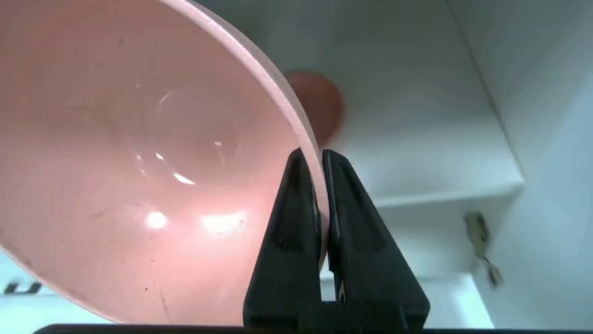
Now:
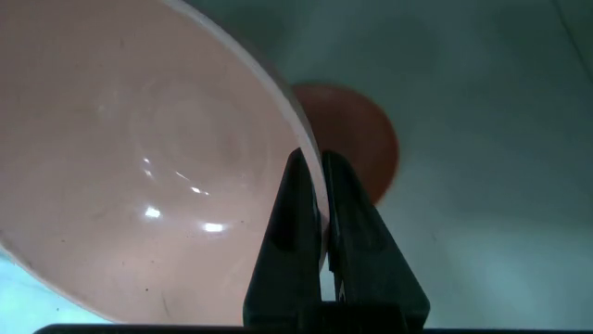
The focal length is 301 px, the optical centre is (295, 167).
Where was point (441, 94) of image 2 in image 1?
[371, 61]
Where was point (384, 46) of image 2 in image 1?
[329, 37]
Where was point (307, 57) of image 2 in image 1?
[277, 58]
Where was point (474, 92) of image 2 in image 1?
[392, 55]
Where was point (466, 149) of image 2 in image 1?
[389, 92]
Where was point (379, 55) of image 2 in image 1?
[327, 44]
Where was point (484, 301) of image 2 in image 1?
[405, 171]
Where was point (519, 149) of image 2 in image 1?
[420, 84]
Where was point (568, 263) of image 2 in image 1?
[448, 138]
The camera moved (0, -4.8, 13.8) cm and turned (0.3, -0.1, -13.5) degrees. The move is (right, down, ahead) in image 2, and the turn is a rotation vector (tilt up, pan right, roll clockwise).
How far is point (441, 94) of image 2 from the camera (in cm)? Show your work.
Same point in image 1: (371, 61)
Lens distortion: small
With the camera's turn undone = (371, 61) rotated by (-0.3, 0.1, 13.5) degrees = (394, 83)
Shift in x = 394 − 441 = -47 px
Pixels from centre = 394 − 295 = 99 px
Depth = (focal length × move right − pixels from centre × move ahead) ÷ shift = (301 × 0 − 99 × 13.8) ÷ (-47) = (0 − 1366.2) ÷ (-47) = -1366.2 ÷ (-47) = 29.1 cm
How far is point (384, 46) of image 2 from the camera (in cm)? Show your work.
Same point in image 1: (329, 37)
Lens distortion: small
With the camera's turn undone = (329, 37) rotated by (-0.3, 0.1, 13.5) degrees = (359, 50)
Shift in x = 359 − 384 = -25 px
Pixels from centre = 359 − 295 = 64 px
Depth = (focal length × move right − pixels from centre × move ahead) ÷ shift = (301 × 0 − 64 × 13.8) ÷ (-25) = (0 − 883.2) ÷ (-25) = -883.2 ÷ (-25) = 35.3 cm
